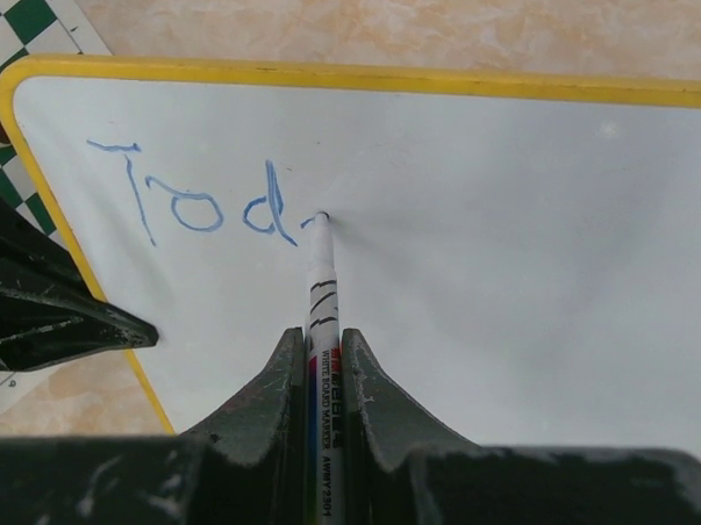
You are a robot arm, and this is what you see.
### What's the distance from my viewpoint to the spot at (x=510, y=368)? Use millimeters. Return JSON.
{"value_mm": 226}

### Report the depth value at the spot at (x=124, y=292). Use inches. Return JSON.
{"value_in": 9.4}

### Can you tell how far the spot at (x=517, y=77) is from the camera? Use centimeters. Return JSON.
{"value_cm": 14.5}

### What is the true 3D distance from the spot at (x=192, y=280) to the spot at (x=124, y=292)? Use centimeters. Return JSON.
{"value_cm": 4.1}

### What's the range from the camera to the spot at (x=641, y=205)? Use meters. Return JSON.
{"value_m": 0.163}

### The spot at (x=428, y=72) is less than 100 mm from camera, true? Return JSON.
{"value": false}

